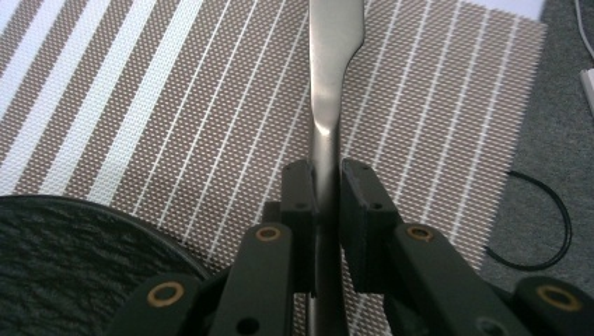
Query: Which is farther out, the placemat at column 175, row 105 or the cutlery at column 334, row 63?
Result: the placemat
Query: What distance separates the spot at pixel column 240, row 72 from the camera?
Result: 138 millimeters
Query: Camera distance of the spot at pixel column 35, row 149?
Result: 139 millimeters
